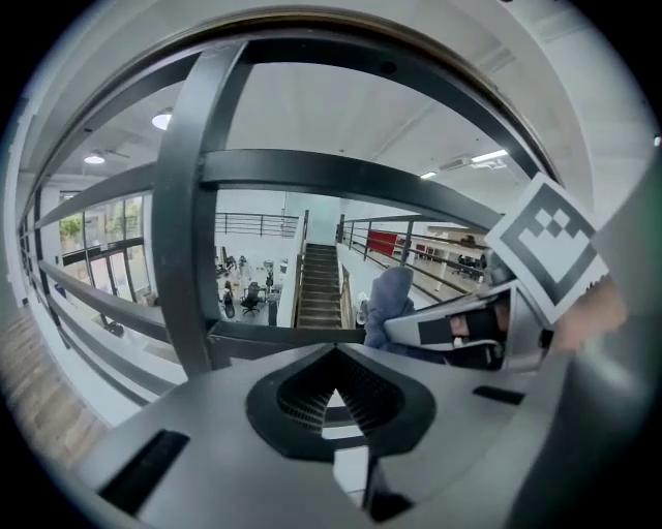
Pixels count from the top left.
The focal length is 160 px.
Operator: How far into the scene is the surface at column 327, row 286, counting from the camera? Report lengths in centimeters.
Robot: 486.0 cm
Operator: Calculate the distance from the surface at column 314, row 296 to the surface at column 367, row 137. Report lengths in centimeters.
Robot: 503.9 cm
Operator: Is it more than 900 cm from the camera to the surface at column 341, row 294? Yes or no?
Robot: no
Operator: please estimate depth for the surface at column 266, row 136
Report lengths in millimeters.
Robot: 3954 mm
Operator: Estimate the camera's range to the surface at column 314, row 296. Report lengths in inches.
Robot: 179.5 in
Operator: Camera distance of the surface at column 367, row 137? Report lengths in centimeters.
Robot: 383.9 cm
